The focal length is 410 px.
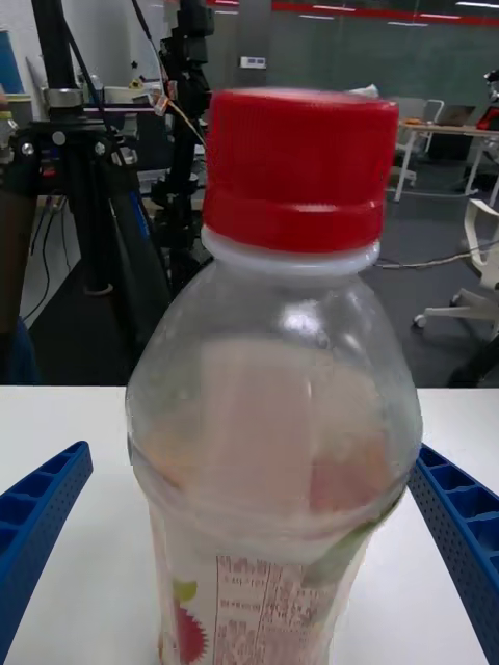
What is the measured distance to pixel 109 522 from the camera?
8.65 inches

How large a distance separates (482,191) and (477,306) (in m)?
3.73

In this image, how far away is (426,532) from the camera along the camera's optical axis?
0.23 metres

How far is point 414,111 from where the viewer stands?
4.82 metres

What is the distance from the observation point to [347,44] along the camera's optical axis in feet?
18.38

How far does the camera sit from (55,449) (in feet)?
0.85

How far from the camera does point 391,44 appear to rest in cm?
561.4

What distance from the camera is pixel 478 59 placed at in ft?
18.82

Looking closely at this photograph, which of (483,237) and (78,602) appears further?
(483,237)

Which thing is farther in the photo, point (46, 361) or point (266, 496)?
point (46, 361)

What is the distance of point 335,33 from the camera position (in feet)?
18.21

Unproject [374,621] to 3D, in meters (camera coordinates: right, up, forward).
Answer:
(0.058, -0.132, 0.185)

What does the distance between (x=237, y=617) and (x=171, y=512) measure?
0.119 ft

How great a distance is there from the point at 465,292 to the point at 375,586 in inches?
89.98

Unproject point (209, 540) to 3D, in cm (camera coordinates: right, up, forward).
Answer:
(-0.7, -3.8, 7.5)

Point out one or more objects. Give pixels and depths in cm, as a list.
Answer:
- bottle (277,416): 6.5 cm

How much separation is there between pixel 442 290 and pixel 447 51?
5156 mm

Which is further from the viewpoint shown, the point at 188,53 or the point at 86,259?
the point at 86,259
